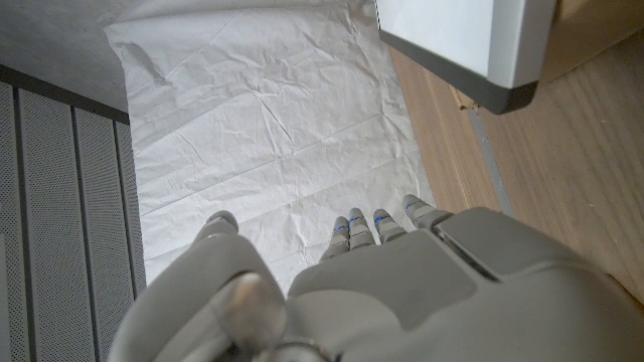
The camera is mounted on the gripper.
The distance from the camera to the surface at <520, 56> is 3 in.
The depth of the surface at <191, 208> is 26 in.
The depth of the surface at <126, 137> is 55 in.
Comparing the surface at <519, 54> and the surface at <133, 59>, the smaller distance from the camera belongs to the surface at <519, 54>.
Looking through the camera, the surface at <466, 42> is about 4 in away.
The camera is separated from the surface at <89, 234> by 43 in.
